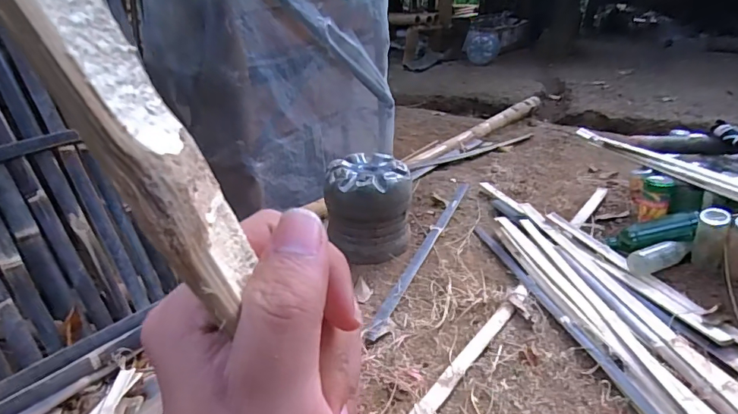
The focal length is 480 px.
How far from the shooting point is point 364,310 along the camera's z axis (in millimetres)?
1169

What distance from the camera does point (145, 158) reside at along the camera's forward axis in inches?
3.67

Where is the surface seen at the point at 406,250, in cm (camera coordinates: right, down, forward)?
(10.6, 12.3, 134.1)

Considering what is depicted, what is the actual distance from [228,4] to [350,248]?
743 millimetres

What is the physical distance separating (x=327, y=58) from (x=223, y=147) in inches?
18.39

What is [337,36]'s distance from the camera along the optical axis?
1.620 m

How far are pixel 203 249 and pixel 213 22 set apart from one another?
4.564 feet

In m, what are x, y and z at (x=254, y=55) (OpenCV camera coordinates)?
(-0.334, -0.443, 1.392)

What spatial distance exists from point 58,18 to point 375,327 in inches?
40.43

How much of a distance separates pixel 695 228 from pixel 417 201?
796 millimetres

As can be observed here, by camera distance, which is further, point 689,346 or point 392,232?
point 392,232

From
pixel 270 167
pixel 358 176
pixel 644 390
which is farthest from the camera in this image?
pixel 270 167

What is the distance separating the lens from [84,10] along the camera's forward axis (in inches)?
3.67

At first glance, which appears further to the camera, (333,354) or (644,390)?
(644,390)

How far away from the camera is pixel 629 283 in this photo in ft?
3.736

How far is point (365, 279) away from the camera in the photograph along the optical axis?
1.259 m

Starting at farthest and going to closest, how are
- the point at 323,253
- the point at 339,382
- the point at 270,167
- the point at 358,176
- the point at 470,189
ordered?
the point at 470,189
the point at 270,167
the point at 358,176
the point at 339,382
the point at 323,253

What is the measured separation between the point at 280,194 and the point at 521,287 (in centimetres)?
83.3

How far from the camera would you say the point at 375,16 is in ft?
5.756

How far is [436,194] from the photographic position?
1.679 m

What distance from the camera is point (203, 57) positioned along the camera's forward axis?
139.5 centimetres

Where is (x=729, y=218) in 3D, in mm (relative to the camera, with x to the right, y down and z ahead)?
(836, 27, 1103)
